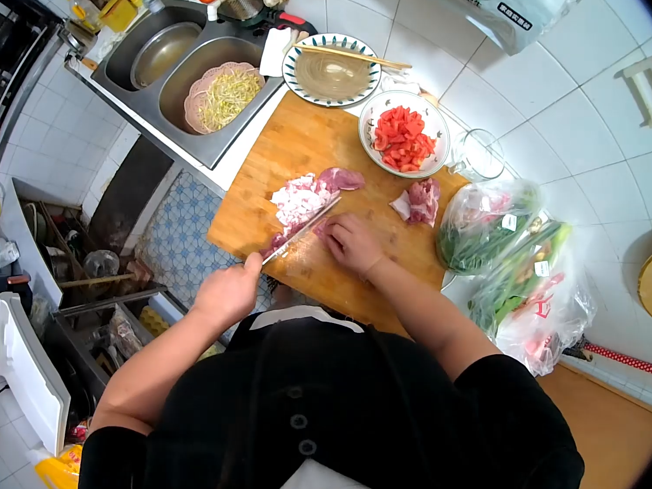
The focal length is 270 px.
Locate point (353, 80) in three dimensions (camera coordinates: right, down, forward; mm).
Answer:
(62, -340, 486)

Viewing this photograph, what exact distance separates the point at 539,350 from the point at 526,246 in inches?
10.29

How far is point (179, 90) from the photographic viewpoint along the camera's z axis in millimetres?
570

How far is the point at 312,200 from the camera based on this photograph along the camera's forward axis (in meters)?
0.49

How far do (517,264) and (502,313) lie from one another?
11.2cm

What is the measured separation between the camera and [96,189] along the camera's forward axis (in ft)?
3.87

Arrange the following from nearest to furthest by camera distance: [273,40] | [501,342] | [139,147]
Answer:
1. [501,342]
2. [273,40]
3. [139,147]

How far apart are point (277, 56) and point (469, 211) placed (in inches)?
21.05

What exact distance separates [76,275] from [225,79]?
1.05 meters

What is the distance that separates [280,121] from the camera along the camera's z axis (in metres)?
0.51

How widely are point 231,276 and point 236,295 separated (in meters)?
0.03

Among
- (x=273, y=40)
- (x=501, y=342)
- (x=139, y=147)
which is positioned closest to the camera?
(x=501, y=342)

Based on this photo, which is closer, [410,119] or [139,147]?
[410,119]

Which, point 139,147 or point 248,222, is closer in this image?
point 248,222

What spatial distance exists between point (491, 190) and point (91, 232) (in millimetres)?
1915

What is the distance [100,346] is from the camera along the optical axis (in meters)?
0.74

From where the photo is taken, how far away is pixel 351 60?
0.48m

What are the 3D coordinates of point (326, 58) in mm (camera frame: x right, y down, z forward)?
(7, -402, 481)

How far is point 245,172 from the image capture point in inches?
19.94

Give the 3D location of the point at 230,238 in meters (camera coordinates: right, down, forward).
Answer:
(-0.188, -0.010, 0.508)

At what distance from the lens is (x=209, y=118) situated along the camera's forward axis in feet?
2.16

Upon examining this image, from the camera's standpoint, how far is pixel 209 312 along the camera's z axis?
1.053 ft

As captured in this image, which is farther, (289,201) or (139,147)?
(139,147)
